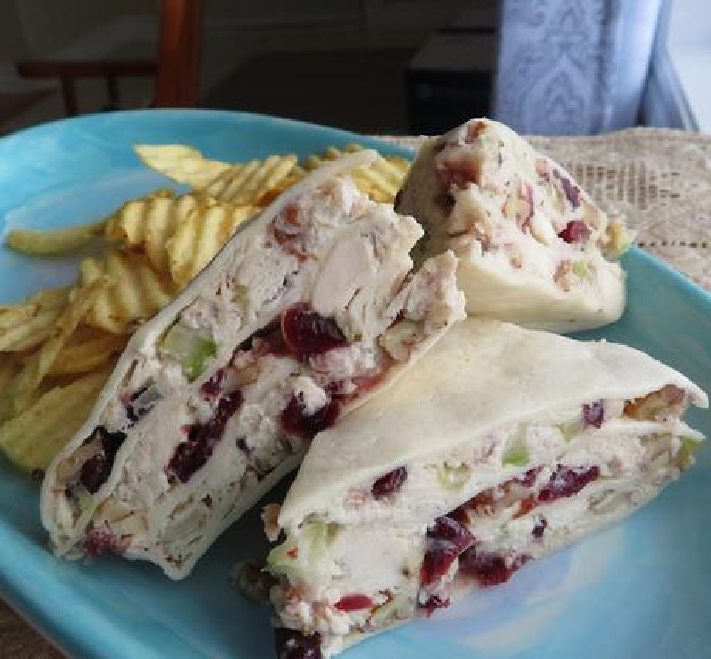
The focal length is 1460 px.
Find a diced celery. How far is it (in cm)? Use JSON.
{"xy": [187, 350], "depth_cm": 33.4}
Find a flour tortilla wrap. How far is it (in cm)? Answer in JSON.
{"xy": [249, 373], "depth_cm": 34.1}
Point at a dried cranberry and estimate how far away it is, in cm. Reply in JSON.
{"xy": [203, 440], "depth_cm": 34.3}
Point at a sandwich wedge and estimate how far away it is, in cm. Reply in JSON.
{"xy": [469, 477], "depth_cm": 33.7}
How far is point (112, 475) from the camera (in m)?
0.340
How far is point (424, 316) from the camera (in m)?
0.339
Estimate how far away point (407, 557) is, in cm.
33.6
